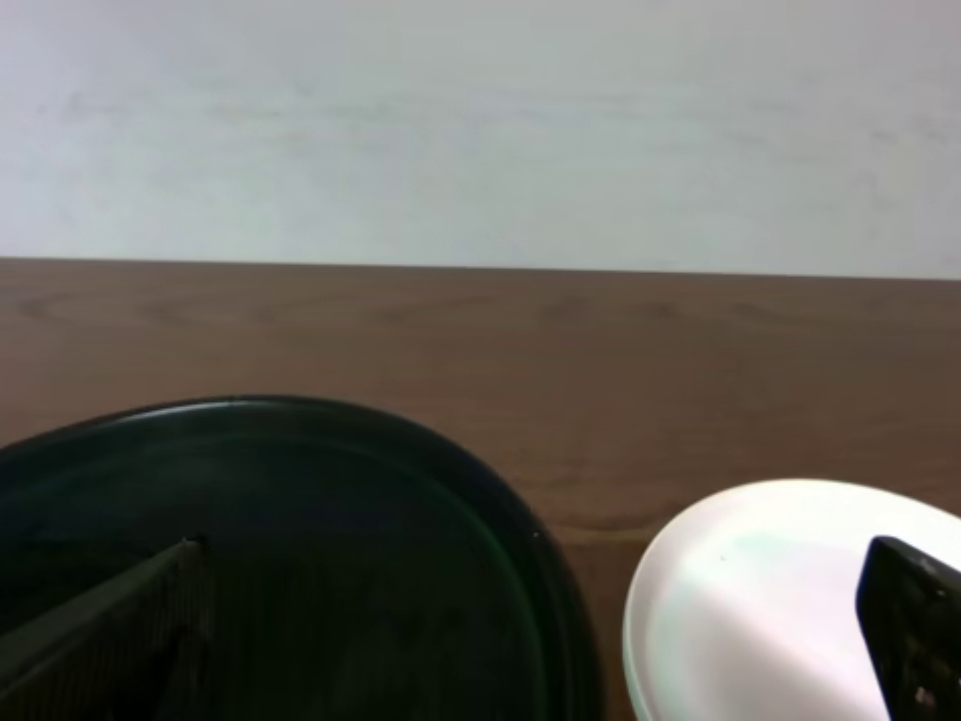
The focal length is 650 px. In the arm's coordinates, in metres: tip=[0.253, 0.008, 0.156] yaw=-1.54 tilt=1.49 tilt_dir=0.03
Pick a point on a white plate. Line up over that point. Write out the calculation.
White plate: at (769, 599)
Going straight down, the gripper lands: below the picture
Offset right in the picture ~ 0.107 m
Offset up in the picture ~ 0.134 m
Picture right, in the arm's axes = (cos(yaw), sin(yaw)) = (cos(-1.54), sin(-1.54)) = (0.031, -1.000)
Picture up, in the arm's axes = (-sin(yaw), cos(yaw)) = (1.000, 0.031)
Move = offset right * picture right + offset up * picture up = 0.107 * (0.031, -1.000) + 0.134 * (1.000, 0.031) = (0.137, -0.103) m
Target = tip + move = (0.253, 0.008) + (0.137, -0.103) = (0.390, -0.095) m
Length of the move = sqrt(0.137**2 + (-0.103)**2) = 0.171 m
Lined up to begin with (within 0.02 m)? 0.171 >= 0.02, so no
